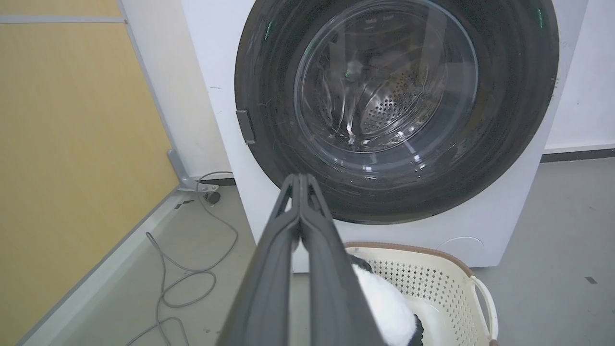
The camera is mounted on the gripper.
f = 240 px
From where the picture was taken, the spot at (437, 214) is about 0.51 metres away.
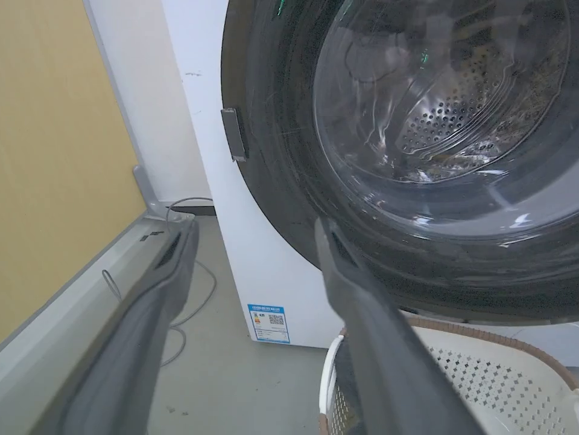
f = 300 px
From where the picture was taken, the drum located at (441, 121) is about 0.37 metres away.
